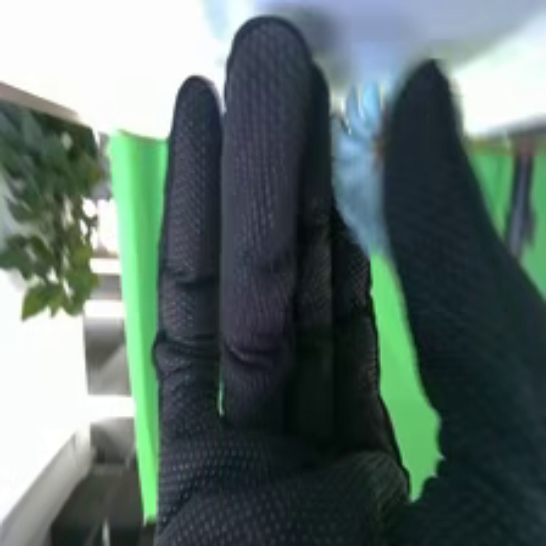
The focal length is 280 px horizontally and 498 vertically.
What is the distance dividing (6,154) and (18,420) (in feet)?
4.24

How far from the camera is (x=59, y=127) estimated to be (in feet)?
7.81

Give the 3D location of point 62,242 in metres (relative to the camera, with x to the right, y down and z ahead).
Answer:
(-1.970, -0.150, 2.516)

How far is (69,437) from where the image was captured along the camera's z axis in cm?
305.4

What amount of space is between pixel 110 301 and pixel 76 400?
0.83m

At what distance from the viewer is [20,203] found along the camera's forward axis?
229.8 centimetres

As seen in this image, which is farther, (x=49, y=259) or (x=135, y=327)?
(x=49, y=259)

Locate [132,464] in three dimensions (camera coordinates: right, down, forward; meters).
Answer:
(-1.639, 1.245, 3.133)

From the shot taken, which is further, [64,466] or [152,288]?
[64,466]

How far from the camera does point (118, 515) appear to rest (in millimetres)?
2649

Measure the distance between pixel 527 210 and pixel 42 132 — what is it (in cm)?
300.4

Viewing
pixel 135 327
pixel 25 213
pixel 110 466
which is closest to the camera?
pixel 135 327

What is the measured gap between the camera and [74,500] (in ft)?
9.42

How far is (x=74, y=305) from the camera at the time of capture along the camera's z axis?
8.603ft

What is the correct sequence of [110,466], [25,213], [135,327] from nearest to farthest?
[135,327] < [25,213] < [110,466]

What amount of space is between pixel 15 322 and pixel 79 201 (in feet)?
2.58

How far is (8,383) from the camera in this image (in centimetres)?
233.5

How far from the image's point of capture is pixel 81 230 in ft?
8.50

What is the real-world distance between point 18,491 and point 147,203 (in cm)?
235.0

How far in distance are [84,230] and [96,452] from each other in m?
1.73

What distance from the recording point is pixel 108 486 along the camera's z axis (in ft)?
9.69

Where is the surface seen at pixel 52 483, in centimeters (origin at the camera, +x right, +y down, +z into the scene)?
(-224.5, 120.2, 274.3)
